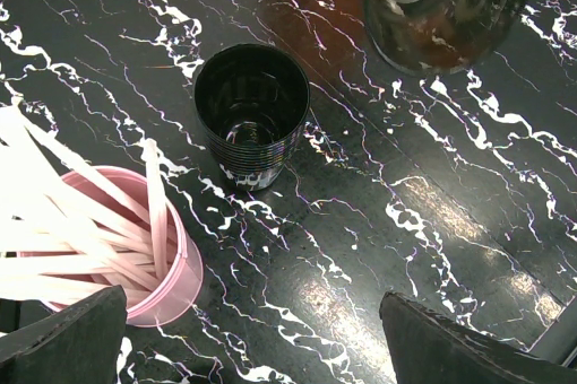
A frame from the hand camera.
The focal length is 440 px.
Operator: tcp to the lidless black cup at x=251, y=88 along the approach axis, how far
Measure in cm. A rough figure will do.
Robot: Around 27 centimeters.
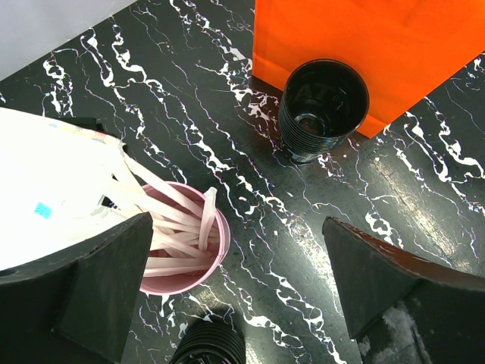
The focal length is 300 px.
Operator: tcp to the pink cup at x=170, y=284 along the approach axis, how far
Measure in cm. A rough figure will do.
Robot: Around 3 centimeters.
